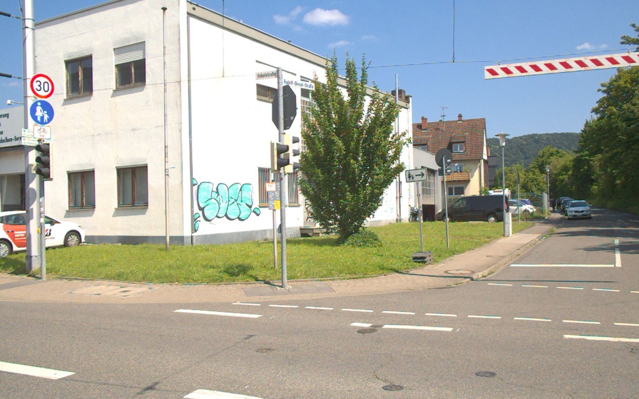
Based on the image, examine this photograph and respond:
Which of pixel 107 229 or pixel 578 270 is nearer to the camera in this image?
pixel 578 270

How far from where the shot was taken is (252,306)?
10503 millimetres

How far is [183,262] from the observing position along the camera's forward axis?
15.4 meters

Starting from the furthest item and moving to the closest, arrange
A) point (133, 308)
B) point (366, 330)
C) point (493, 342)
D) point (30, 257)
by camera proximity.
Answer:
1. point (30, 257)
2. point (133, 308)
3. point (366, 330)
4. point (493, 342)

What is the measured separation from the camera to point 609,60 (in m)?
11.5

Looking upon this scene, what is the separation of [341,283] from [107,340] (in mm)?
6130

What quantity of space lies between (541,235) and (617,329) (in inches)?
795

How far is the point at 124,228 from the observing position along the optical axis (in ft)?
72.7

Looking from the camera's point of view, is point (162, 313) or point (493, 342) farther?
point (162, 313)

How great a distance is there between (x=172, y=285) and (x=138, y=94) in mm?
10890

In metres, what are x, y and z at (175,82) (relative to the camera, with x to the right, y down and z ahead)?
(-5.01, -3.87, 20.82)

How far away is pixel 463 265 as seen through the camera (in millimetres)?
15701

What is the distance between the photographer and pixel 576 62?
11.7 metres

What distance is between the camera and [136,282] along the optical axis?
43.5ft

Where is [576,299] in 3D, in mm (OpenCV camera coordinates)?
(4681, 1734, 10763)

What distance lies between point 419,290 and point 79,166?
1645 centimetres

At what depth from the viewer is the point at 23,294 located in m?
12.6

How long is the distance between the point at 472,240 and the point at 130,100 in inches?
537

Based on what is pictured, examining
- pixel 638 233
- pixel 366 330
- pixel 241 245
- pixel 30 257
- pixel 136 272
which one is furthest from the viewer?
pixel 638 233

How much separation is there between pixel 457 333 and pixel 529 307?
2608 millimetres

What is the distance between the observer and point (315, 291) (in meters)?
12.2

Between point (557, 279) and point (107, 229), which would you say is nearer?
point (557, 279)

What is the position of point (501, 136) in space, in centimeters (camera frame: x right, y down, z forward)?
(817, -271, 2666)
